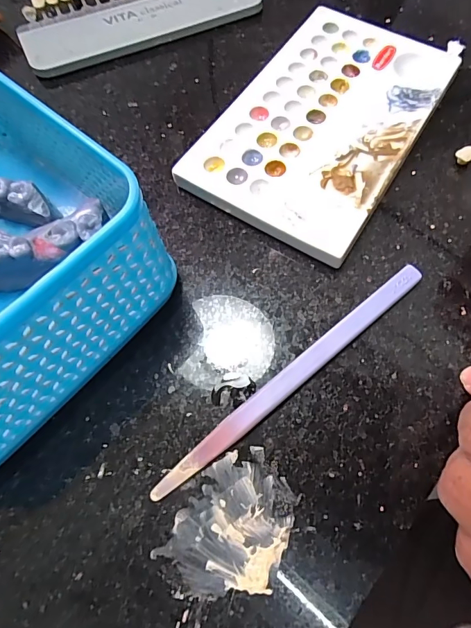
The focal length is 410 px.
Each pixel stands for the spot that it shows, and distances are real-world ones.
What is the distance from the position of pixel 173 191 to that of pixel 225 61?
10.2 centimetres

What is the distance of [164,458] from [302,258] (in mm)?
103

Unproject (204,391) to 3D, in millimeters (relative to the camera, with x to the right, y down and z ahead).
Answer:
(-11, 31, 171)

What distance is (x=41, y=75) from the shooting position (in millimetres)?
249

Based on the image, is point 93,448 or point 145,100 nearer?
point 93,448

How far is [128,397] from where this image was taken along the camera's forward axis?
17.3 cm

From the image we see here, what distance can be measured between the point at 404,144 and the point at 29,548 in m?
0.233

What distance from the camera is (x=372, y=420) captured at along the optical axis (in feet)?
0.524

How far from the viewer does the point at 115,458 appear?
16.5 centimetres

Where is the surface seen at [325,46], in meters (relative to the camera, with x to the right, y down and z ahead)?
(0.053, -0.156, 0.229)

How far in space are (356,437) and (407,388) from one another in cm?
2.9

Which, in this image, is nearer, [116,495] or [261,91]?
[116,495]

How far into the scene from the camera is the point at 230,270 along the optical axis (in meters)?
0.191

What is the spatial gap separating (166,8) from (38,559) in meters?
0.301

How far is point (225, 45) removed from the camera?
25.3 centimetres

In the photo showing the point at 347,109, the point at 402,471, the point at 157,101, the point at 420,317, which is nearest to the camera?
the point at 402,471

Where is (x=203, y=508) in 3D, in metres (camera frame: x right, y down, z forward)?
(-0.011, 0.070, 0.155)

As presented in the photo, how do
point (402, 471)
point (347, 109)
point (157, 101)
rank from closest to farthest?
point (402, 471), point (347, 109), point (157, 101)

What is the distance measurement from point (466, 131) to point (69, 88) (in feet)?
0.753

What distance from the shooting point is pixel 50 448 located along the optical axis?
0.169 m

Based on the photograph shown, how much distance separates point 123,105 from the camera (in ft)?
0.780

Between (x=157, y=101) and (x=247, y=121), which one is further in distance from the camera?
(x=157, y=101)

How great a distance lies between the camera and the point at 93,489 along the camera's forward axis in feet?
0.528
